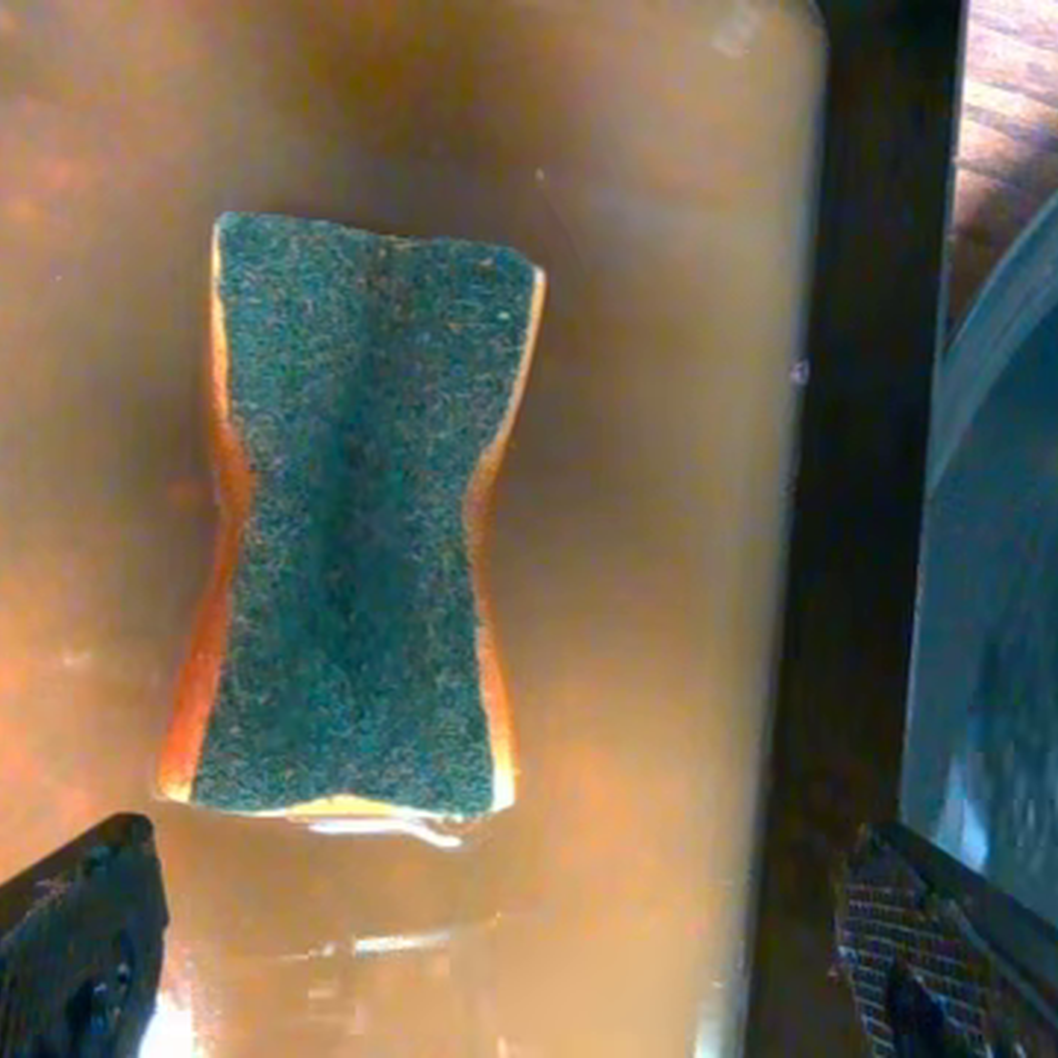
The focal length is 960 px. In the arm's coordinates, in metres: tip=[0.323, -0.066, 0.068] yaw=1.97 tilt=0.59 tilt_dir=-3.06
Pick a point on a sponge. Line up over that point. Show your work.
Sponge: at (342, 700)
Where the gripper would land: (433, 792)
Offset right in the picture ≈ -0.014 m
Offset up in the picture ≈ 0.013 m
Picture right, in the arm's axes = (cos(yaw), sin(yaw)) = (cos(1.97), sin(1.97)) = (-0.389, 0.921)
Picture up, in the arm's axes = (-sin(yaw), cos(yaw)) = (-0.921, -0.389)
Move = offset right · picture right + offset up · picture up = -0.014 · (-0.389, 0.921) + 0.013 · (-0.921, -0.389) = (-0.007, -0.018) m
New position = tip + move = (0.323, -0.066) + (-0.007, -0.018) = (0.316, -0.084) m
Length of the move = √((-0.007)² + (-0.018)²) = 0.019 m
Lined up to begin with (within 0.02 m)? 0.019 < 0.02, so yes
